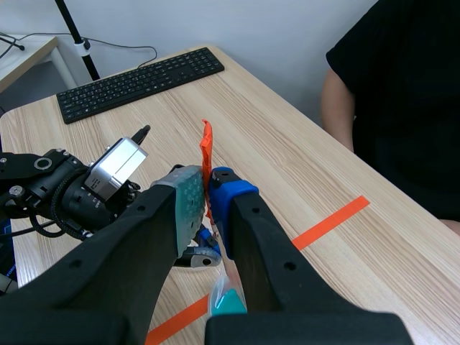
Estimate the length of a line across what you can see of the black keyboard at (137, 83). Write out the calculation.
Real span ~ 41.3 cm
Edge pixels: (61, 109), (215, 58)
Span in the image = sqrt((215 - 61)**2 + (109 - 58)**2) = 162 px
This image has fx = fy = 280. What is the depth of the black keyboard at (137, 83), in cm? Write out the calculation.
Depth = focal length * real span / span in the image = 280 * 41.3 / 162 = 71.4 cm
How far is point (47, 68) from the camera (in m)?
0.979
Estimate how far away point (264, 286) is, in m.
0.066
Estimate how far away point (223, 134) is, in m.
0.604
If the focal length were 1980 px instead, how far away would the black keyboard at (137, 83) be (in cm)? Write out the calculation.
Depth = focal length * real span / span in the image = 1980 * 41.3 / 162 = 504.8 cm
